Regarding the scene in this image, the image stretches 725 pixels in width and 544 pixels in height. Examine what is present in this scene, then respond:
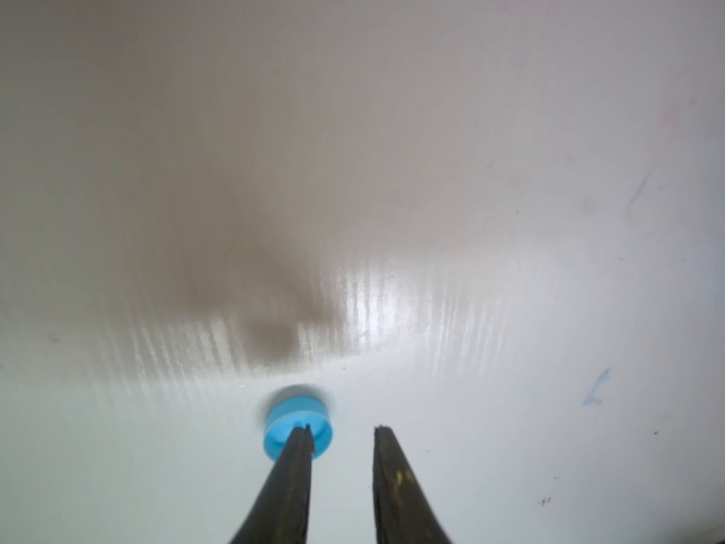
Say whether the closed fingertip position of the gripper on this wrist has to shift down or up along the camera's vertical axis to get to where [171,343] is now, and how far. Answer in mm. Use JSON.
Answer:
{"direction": "up", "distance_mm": 29}

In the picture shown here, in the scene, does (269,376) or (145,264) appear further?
(269,376)

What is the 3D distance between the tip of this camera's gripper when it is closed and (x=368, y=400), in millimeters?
30

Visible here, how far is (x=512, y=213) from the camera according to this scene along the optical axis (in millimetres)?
105

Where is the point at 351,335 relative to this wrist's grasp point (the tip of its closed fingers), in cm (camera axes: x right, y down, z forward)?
(0.2, -2.8, 1.4)

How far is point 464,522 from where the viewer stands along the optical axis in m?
0.182

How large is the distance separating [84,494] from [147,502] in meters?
0.021

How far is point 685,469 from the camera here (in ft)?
0.753

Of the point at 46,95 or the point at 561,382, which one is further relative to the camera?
the point at 561,382

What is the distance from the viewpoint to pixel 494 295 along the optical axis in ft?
0.388

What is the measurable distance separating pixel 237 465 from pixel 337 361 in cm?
5.9

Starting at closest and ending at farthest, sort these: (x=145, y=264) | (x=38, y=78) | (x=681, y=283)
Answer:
(x=38, y=78) → (x=145, y=264) → (x=681, y=283)

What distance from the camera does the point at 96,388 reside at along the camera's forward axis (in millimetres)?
90

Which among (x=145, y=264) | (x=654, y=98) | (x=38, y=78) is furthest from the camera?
(x=654, y=98)

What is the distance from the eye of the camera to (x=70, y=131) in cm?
6.5

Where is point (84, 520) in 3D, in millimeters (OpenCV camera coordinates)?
(-106, 88, 109)

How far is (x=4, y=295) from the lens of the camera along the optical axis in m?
0.073

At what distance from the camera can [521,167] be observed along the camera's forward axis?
99 millimetres

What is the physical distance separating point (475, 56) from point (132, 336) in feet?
0.402

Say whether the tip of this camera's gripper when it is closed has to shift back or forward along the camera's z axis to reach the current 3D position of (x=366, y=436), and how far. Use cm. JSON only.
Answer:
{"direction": "forward", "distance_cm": 3.7}

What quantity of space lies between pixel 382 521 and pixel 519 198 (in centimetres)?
9.6

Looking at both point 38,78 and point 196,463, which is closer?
point 38,78

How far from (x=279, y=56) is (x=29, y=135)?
0.059 metres

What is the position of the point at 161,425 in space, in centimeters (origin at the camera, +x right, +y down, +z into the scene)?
(-7.1, 5.0, 10.2)

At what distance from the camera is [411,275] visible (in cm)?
10.5

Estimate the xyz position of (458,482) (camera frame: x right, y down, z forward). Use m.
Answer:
(0.050, 0.103, 0.163)

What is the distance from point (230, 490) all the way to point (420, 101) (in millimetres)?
152
